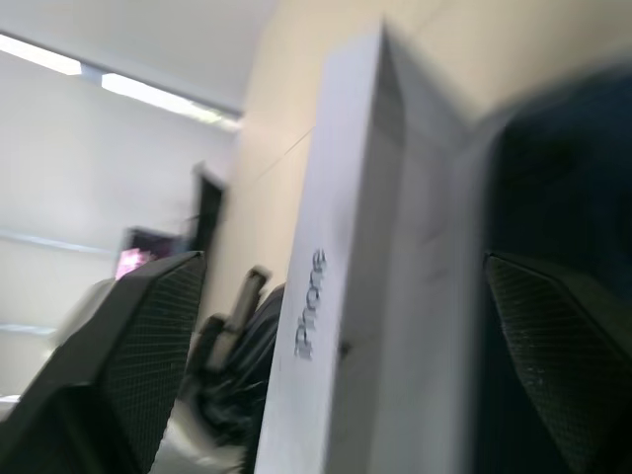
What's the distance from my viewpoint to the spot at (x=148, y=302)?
The distance between the camera and the spot at (x=148, y=302) comes out to 67 mm.
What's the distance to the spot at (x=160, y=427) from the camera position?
From the look of it, the spot at (x=160, y=427) is 72 mm from the camera.
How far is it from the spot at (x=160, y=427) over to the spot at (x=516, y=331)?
The Euclidean distance from the spot at (x=160, y=427) to the spot at (x=516, y=331) measures 75 mm.
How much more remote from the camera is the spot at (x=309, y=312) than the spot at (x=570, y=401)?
How much farther the spot at (x=309, y=312) is than the spot at (x=570, y=401) from the camera: 42 mm.
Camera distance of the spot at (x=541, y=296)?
The estimated depth of the spot at (x=541, y=296) from the camera is 75 mm.
